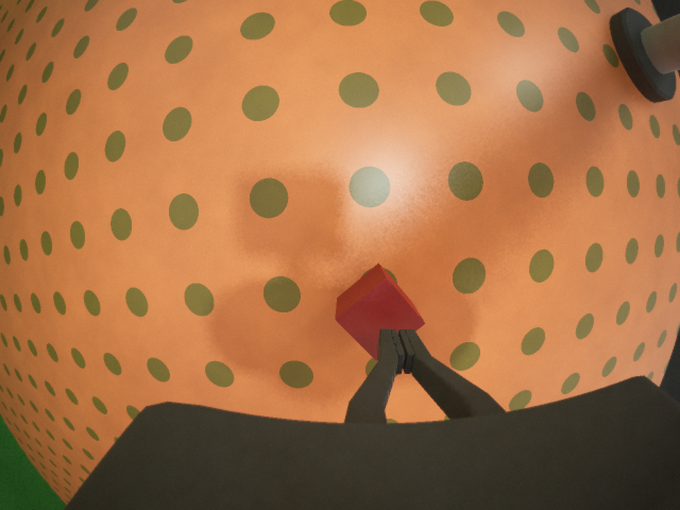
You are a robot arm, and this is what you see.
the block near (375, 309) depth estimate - 12.8 cm
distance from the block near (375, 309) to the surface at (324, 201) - 6.1 cm
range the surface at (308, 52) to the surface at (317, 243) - 10.8 cm
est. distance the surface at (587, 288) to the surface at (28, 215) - 46.7 cm
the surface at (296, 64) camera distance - 13.4 cm
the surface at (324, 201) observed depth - 14.9 cm
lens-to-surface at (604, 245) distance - 14.9 cm
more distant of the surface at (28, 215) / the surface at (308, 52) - the surface at (28, 215)
